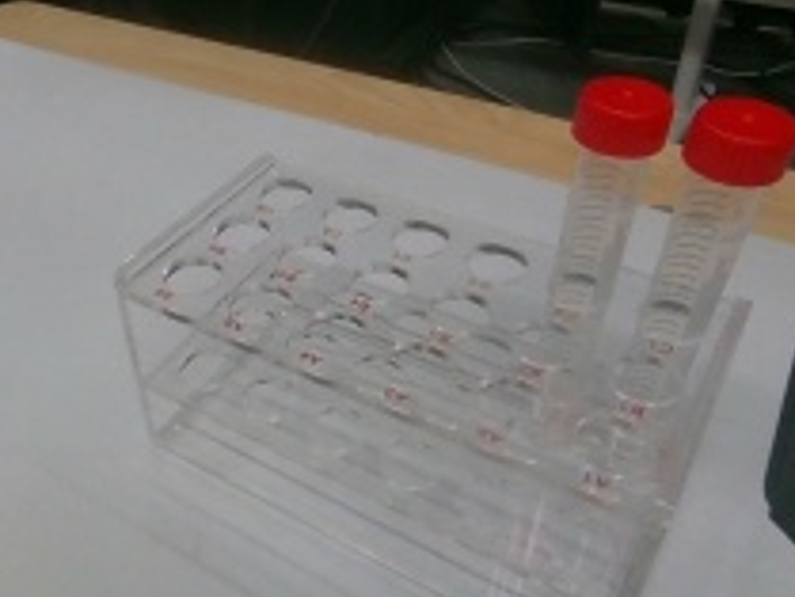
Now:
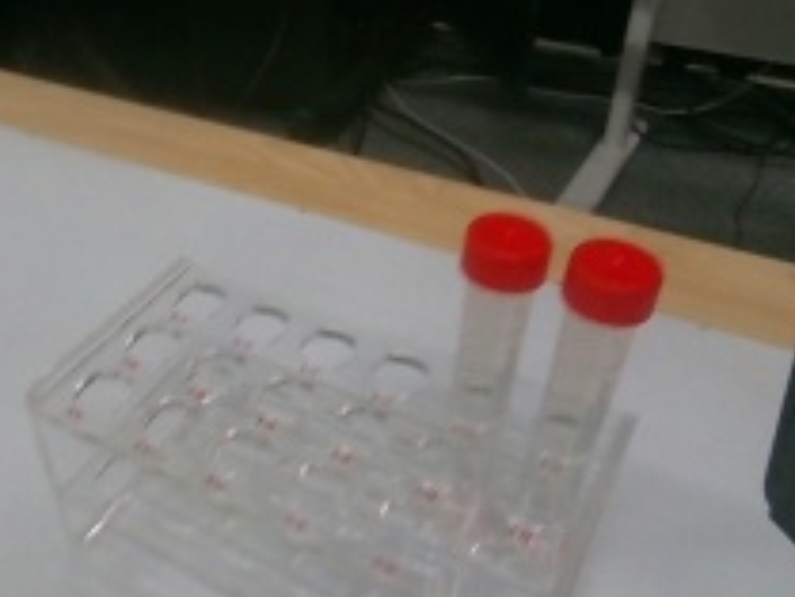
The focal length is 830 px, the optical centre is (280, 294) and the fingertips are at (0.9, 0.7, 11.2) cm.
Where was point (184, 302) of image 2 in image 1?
[269, 196]
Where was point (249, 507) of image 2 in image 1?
[345, 381]
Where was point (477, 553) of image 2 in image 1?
[583, 432]
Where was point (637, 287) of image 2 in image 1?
[771, 143]
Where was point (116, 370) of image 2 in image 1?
[202, 258]
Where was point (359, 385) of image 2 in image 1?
[454, 273]
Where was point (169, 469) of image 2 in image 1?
[262, 346]
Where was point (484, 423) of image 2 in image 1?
[589, 306]
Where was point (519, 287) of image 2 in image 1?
[635, 152]
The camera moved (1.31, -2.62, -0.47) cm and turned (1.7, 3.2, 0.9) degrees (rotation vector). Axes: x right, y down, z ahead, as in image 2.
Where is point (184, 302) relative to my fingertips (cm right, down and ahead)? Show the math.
In image 1: (269, 196)
Lens distortion: small
With the camera's turn undone = (269, 196) rotated by (-1.7, -3.2, -0.9) degrees = (221, 221)
Parallax in y = 221 − 302 = -81 px
Pixels from centre = 221 − 294 = -73 px
Depth = (focal length × move down − pixels from centre × move ahead) / parallax = (830 × (-2.62) − (-73) × (-0.47)) / (-81) = (-2174.6 − 34.31) / (-81) = -2208.91 / (-81) = 27.3 cm
Right of the camera = (x − centre x) × depth / focal length = (184 − 280) × 27.3 / 830 = -3.2 cm
Down from the camera = (y − centre y) × depth / focal length = (302 − 294) × 27.3 / 830 = 0.3 cm
From the fingertips = (right, down, depth) − fingertips = (-3.2, 0.3, 27.3) − (0.9, 0.7, 11.2) = (-4.1, -0.4, 16.1) cm
Between the fingers? no
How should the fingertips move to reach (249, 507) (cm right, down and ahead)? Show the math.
In image 1: (345, 381)
Lens distortion: small
With the camera's turn undone = (345, 381) rotated by (-1.7, -3.2, -0.9) degrees = (300, 405)
Parallax in y = 405 − 507 = -102 px
Pixels from centre = 405 − 294 = 111 px
Depth = (focal length × move down − pixels from centre × move ahead) / parallax = (830 × (-2.62) − 111 × (-0.47)) / (-102) = (-2174.6 − (-52.17)) / (-102) = -2122.43 / (-102) = 20.8 cm
Right of the camera = (x − centre x) × depth / focal length = (249 − 280) × 20.8 / 830 = -0.8 cm
Down from the camera = (y − centre y) × depth / focal length = (507 − 294) × 20.8 / 830 = 5.3 cm
From the fingertips = (right, down, depth) − fingertips = (-0.8, 5.3, 20.8) − (0.9, 0.7, 11.2) = (-1.7, 4.6, 9.6) cm
Between the fingers? no
